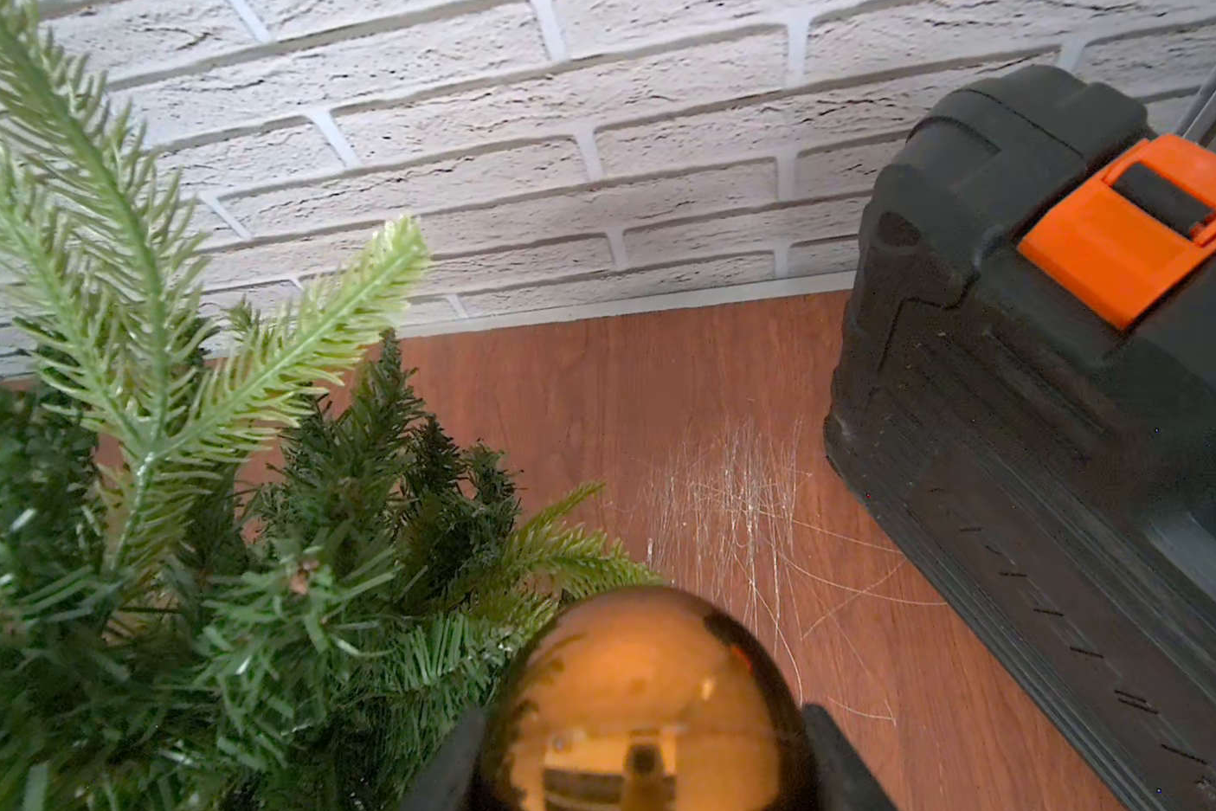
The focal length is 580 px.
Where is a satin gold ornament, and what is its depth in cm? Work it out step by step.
Pixel: (703, 753)
Opposite edges: (479, 762), (812, 762)
Apparent span = 812 − 479 = 333 px
True span ≈ 4.2 cm
Depth = focal length × true span / apparent span = 580 × 4.2 / 333 = 7.3 cm
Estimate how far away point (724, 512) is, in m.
0.44
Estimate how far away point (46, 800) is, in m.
0.11
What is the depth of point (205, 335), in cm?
13.7
